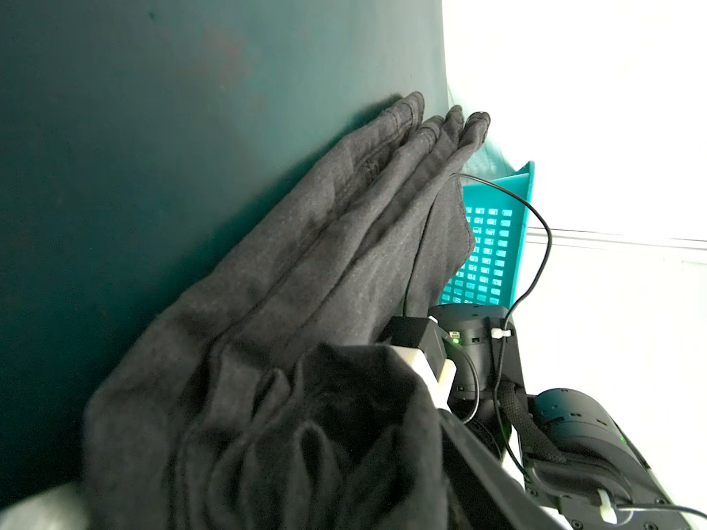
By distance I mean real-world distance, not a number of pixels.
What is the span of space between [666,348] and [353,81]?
32.45 inches

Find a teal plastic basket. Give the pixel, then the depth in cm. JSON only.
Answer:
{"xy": [491, 247], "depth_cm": 36.5}

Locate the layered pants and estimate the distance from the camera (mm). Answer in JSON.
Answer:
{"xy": [321, 275], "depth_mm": 113}

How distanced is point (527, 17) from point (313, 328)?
1.361ft

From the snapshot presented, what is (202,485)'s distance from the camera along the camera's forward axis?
2.77 inches

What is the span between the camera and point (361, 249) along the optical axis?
0.447ft

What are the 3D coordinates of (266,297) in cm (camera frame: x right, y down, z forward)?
(-3.0, 1.0, 9.9)

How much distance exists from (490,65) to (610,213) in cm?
44.1

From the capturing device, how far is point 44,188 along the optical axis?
4.9cm

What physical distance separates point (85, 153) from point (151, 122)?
0.015m

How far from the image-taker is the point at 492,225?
359 millimetres

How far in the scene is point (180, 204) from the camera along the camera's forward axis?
0.073 m

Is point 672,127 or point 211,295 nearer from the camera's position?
point 211,295

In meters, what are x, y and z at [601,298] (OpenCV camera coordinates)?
(0.530, 0.067, 0.687)

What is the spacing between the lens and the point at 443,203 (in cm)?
23.2

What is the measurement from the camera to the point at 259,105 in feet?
0.299

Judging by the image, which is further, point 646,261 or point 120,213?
point 646,261

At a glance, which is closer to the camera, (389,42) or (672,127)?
(389,42)

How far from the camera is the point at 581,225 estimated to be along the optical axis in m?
0.687
